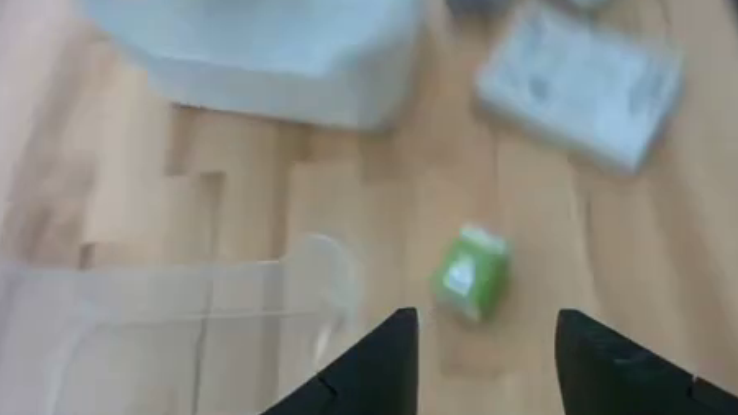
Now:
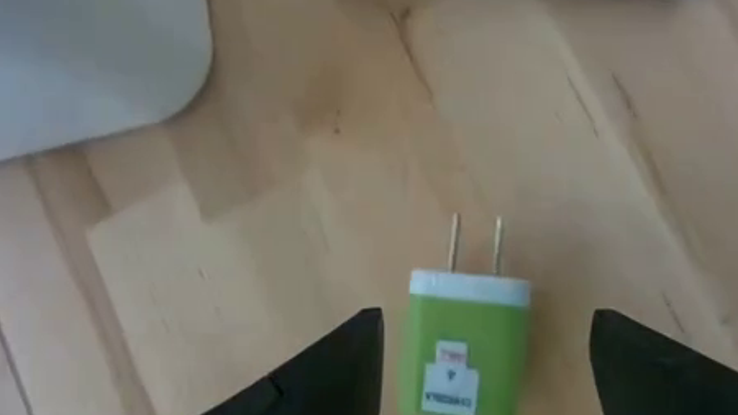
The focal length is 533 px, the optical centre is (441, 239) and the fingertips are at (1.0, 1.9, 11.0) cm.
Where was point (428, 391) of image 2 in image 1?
[449, 274]
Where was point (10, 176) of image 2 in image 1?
[266, 125]
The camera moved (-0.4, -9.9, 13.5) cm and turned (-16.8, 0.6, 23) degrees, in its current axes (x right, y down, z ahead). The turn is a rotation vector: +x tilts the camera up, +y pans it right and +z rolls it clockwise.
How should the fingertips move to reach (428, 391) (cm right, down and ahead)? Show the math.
Same point in image 1: (449, 274)
Lens distortion: small
With the camera's turn undone = (449, 274) rotated by (16.8, -0.6, -23) degrees = (425, 115)
Shift in y = 115 − 391 = -276 px
Pixels from centre = 115 − 239 = -124 px
Depth = (focal length × move down − pixels from centre × move ahead) ÷ shift = (533 × (-9.9) − (-124) × 13.5) ÷ (-276) = (-5276.7 − (-1674)) ÷ (-276) = -3602.7 ÷ (-276) = 13.1 cm
Right of the camera = (x − centre x) × depth ÷ focal length = (428 − 441) × 13.1 ÷ 533 = -0.3 cm
Down from the camera = (y − centre y) × depth ÷ focal length = (391 − 239) × 13.1 ÷ 533 = 3.7 cm
Offset = (right, down, depth) − fingertips = (-0.3, 3.7, 13.1) − (1.0, 1.9, 11.0) = (-1.3, 1.8, 2.1) cm
Between the fingers? no
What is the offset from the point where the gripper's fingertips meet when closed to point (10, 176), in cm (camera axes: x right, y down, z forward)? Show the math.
Same point in image 1: (266, 125)
Lens distortion: small
With the camera's turn undone = (266, 125) rotated by (16.8, -0.6, -23) degrees = (177, 40)
Shift in x = 177 − 10 = 167 px
Pixels from centre = 177 − 441 = -264 px
Depth = (focal length × move right − pixels from centre × move ahead) ÷ shift = (533 × (-0.4) − (-264) × 13.5) ÷ 167 = (-213.2 − (-3564)) ÷ 167 = 3350.8 ÷ 167 = 20.1 cm
Right of the camera ≈ -16.5 cm
Down from the camera ≈ -2.4 cm
Offset = (right, down, depth) − fingertips = (-16.5, -2.4, 20.1) − (1.0, 1.9, 11.0) = (-17.5, -4.3, 9.1) cm
Between the fingers? no
